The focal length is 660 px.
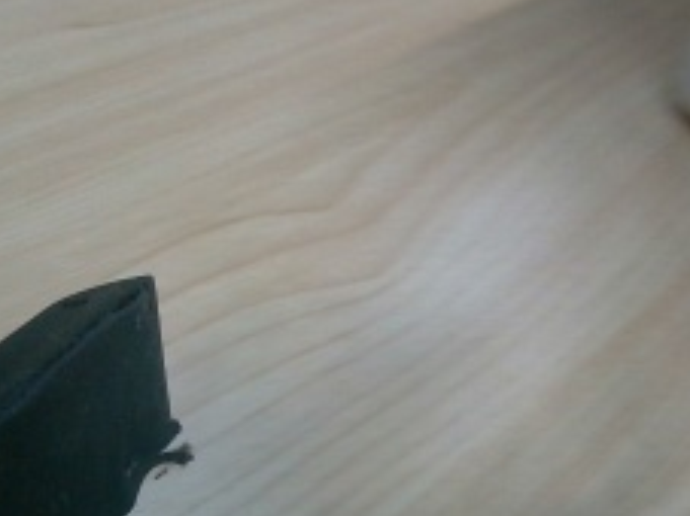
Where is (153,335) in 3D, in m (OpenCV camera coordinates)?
(-0.025, 0.011, 0.091)

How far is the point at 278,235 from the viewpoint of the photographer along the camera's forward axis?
17.1cm

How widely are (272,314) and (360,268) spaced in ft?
0.081

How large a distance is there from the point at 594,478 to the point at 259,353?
77mm

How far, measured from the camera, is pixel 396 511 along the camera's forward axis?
0.127m

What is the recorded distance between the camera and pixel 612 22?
22.9 cm

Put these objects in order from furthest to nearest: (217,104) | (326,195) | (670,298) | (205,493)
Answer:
(217,104)
(326,195)
(670,298)
(205,493)

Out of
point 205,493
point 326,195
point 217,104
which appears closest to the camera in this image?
point 205,493

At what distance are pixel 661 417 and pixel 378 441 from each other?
0.208 feet

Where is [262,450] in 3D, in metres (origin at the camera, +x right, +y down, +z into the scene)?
(-0.017, 0.040, 0.136)

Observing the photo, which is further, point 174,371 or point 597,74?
point 597,74

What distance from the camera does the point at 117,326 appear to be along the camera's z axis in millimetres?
82

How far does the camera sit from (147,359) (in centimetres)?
8.9

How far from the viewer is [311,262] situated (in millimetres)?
165

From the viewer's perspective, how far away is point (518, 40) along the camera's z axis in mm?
222

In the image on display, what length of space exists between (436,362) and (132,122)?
0.113 m

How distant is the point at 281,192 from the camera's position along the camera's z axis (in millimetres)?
180

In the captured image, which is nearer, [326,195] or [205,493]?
[205,493]

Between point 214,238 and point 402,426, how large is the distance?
68mm

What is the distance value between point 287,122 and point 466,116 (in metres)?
0.054

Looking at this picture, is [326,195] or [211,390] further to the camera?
[326,195]

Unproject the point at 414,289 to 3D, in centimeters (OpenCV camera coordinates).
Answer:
(1.7, 0.8, 16.0)

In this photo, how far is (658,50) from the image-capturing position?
0.220 m
